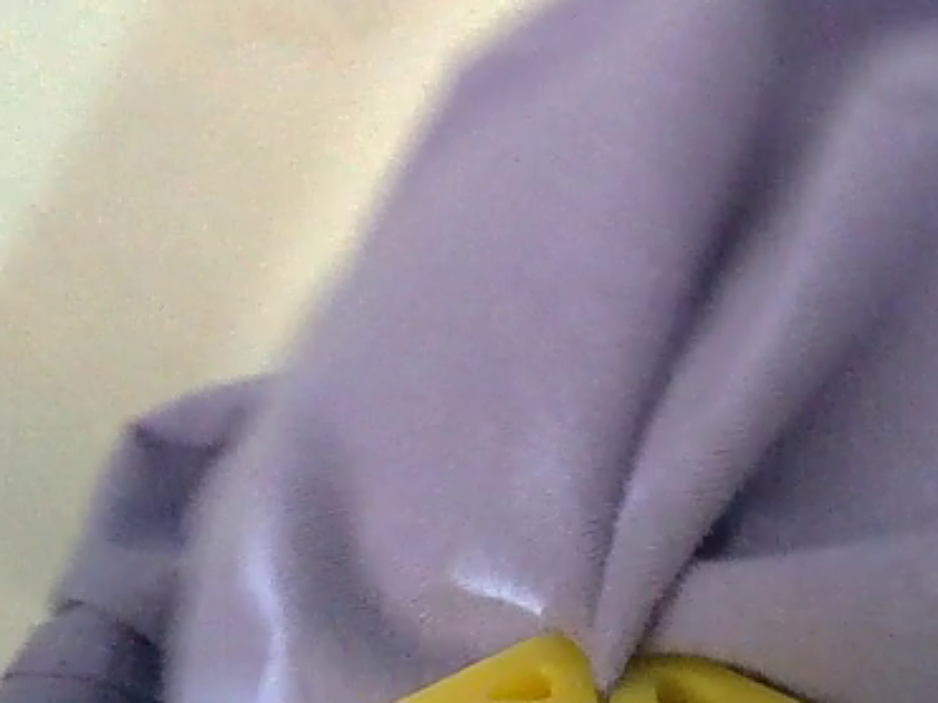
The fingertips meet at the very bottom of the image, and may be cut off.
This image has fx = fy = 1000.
end effector tip to the cloth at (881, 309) distance (centimeters) ... 4.8
